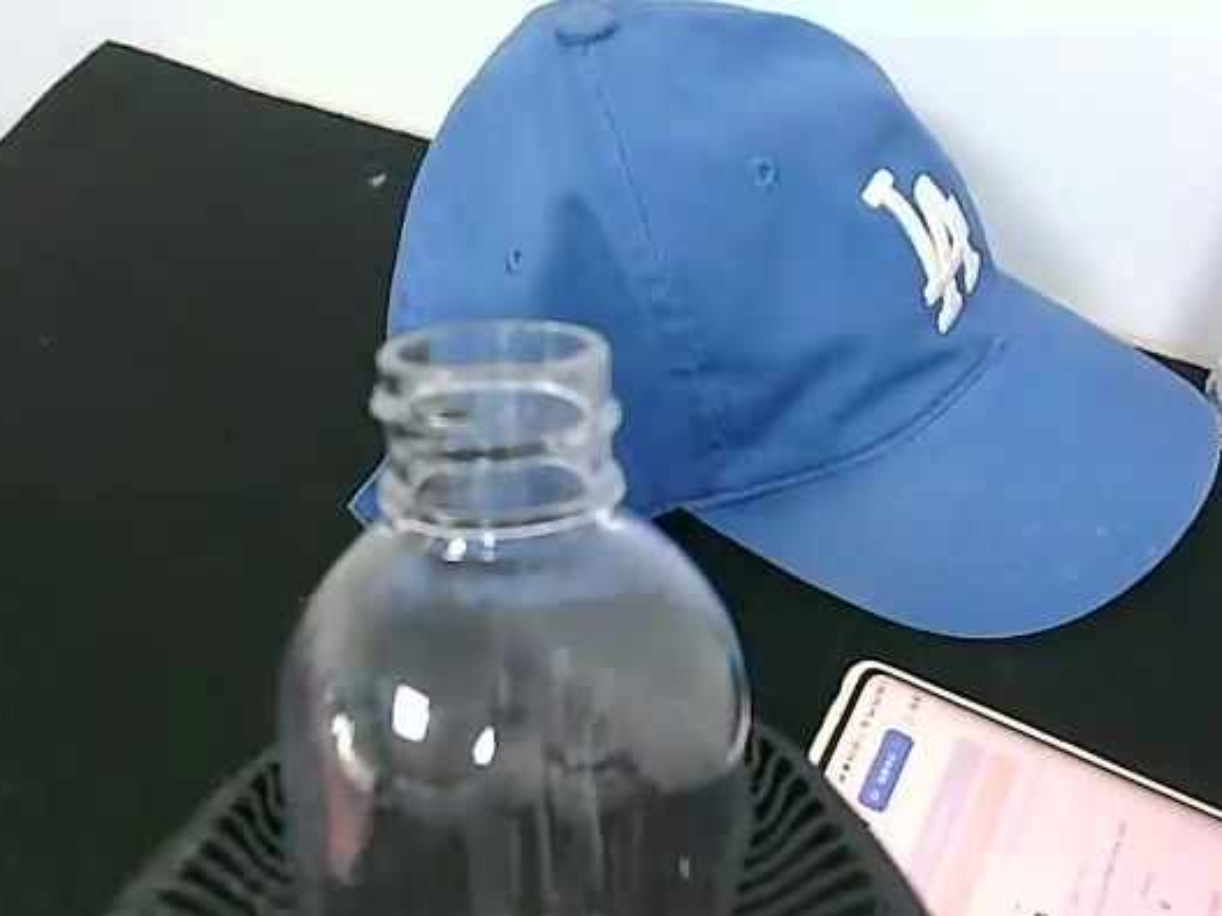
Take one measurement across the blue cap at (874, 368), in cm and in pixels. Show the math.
Actual size ~ 22.0 cm
Endpoints: (469, 85), (1153, 564)
Apparent size = sqrt((1153 - 469)**2 + (564 - 85)**2) = 835 px
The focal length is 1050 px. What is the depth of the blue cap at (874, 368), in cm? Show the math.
Depth = focal length * actual size / apparent size = 1050 * 22.0 / 835 = 27.7 cm
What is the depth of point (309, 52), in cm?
44.0
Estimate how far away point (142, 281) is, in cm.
39.3
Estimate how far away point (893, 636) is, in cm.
29.2
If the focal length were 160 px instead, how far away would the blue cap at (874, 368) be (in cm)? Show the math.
Depth = focal length * actual size / apparent size = 160 * 22.0 / 835 = 4.2 cm
